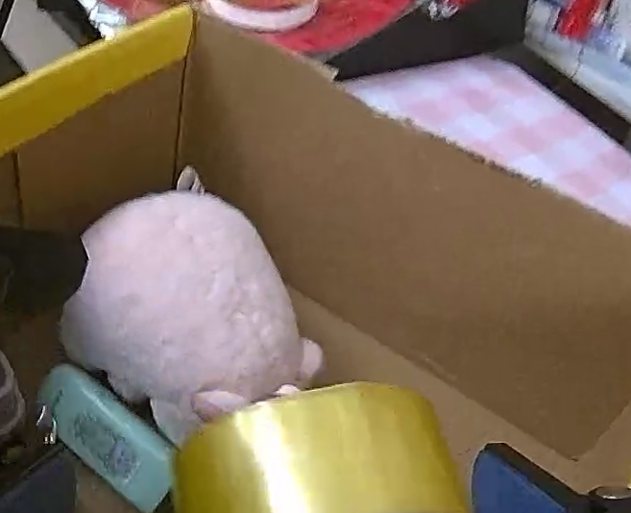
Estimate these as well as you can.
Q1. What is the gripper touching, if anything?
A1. Apparently the pale pink plush toy

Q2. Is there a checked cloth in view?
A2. Yes, a pink and white checked cloth is visible.

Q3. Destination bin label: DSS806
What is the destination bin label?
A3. DSS806

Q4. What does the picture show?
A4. A cardboard box holds a pale pink plush toy, a mint-green object and a shiny yellow roll, with a pink checked cloth outside it.

Q5. Identify whichever of pixel [329, 151] and the yellow tape roll seen at [316, 477] lies farther from the camera.
A5. Pixel [329, 151] sits farther back.

